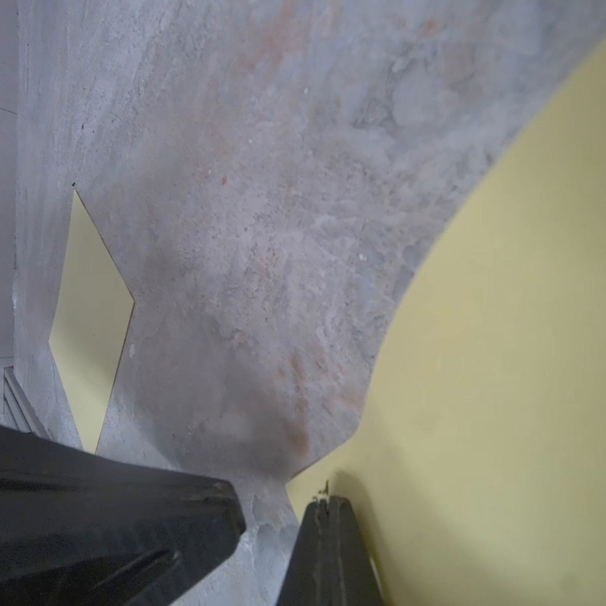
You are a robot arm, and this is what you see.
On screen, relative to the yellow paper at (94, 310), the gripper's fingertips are lower.
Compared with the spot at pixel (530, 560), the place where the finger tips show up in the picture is higher.
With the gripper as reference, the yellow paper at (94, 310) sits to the left.
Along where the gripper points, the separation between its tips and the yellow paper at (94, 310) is 16 cm.
